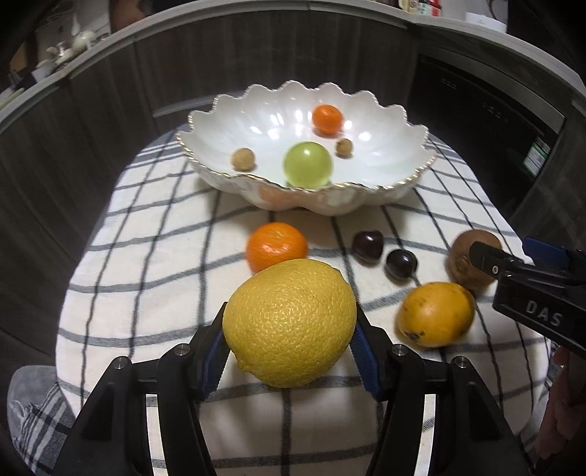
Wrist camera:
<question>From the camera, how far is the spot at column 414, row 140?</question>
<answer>approx. 22.0 centimeters</answer>
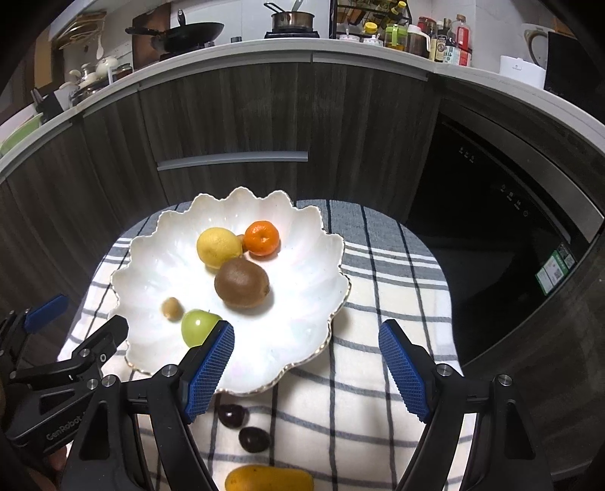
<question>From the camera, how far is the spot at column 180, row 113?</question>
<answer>approx. 58.6 centimeters</answer>
